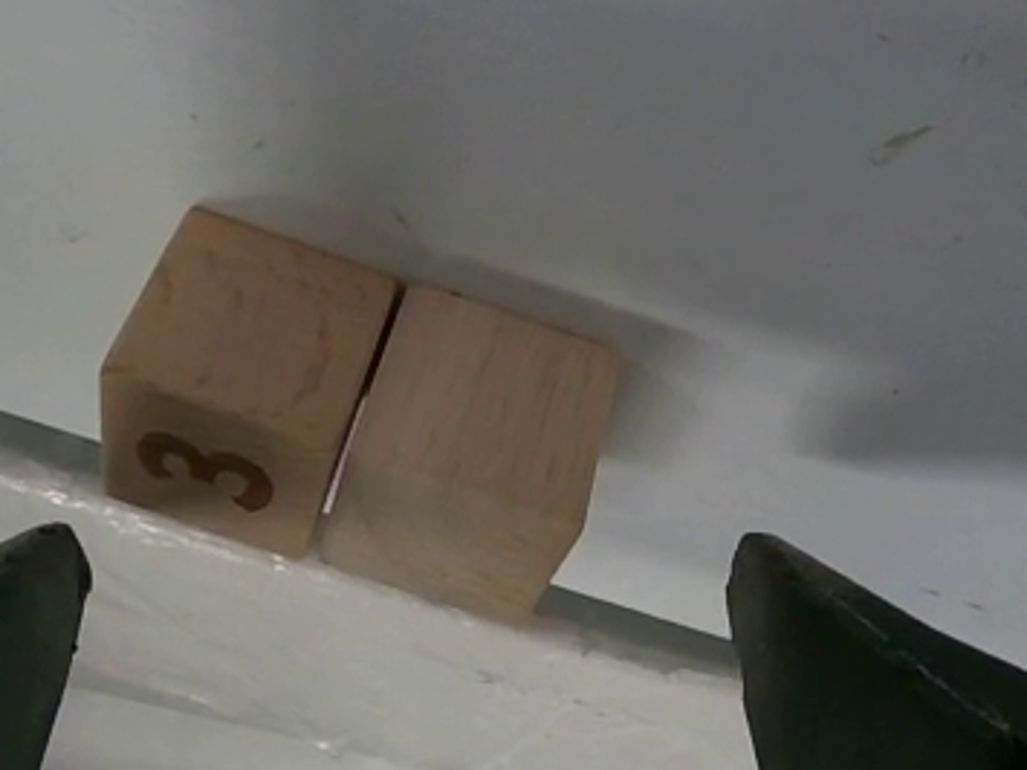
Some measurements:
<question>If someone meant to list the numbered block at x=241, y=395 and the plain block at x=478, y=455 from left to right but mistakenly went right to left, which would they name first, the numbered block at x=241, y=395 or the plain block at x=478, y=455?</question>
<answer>the plain block</answer>
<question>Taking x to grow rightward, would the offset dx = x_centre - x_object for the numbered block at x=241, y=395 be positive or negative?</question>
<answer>positive</answer>
